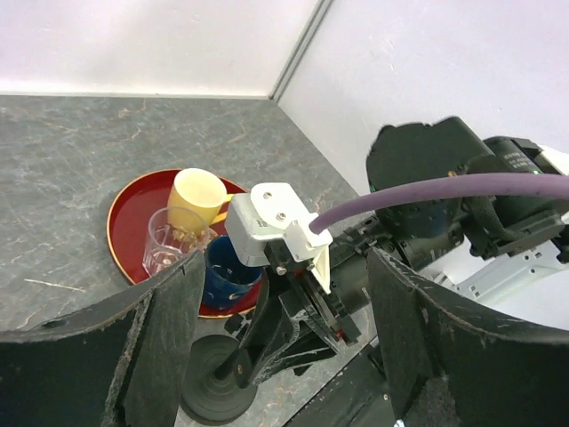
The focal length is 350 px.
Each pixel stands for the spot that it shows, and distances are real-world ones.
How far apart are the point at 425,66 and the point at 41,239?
0.836 meters

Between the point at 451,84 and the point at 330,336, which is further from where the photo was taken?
the point at 451,84

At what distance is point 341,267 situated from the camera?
251 mm

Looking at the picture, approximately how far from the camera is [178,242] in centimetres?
54.5

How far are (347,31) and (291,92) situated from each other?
246 mm

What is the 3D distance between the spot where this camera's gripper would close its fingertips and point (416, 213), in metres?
0.093

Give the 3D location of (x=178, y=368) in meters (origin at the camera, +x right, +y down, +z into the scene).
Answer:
(-0.037, 0.051, 0.114)

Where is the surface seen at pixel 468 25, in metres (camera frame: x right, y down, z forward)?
(0.382, -0.406, 0.738)

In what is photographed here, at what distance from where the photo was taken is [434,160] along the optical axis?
0.193 m

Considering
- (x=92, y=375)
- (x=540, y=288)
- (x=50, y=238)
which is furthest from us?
(x=540, y=288)

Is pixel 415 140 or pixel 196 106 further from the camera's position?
pixel 196 106

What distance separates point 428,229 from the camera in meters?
0.216

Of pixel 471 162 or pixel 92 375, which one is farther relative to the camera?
pixel 471 162

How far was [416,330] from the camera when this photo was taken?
0.300ft

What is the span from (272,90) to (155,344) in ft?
3.601

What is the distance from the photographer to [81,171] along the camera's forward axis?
57.7 cm

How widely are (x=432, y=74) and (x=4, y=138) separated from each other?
0.855 metres

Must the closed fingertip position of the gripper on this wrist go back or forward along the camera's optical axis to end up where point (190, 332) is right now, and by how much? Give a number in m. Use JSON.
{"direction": "back", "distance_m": 0.021}

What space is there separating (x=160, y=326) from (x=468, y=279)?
54.2 cm

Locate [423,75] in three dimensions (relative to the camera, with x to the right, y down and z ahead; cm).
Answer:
(31.8, -33.2, 82.1)

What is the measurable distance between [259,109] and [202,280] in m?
0.913

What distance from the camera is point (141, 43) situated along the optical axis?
0.721m

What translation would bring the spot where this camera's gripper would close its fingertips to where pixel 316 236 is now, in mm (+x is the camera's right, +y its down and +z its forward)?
(16, -7, 41)

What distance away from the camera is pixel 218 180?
0.561 m

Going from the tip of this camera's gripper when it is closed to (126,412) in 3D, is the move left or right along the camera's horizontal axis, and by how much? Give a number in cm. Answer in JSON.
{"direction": "left", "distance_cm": 3.6}

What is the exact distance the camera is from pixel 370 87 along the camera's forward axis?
3.000 ft

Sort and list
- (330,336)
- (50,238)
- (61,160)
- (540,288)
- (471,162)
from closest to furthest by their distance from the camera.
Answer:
1. (471,162)
2. (330,336)
3. (50,238)
4. (61,160)
5. (540,288)
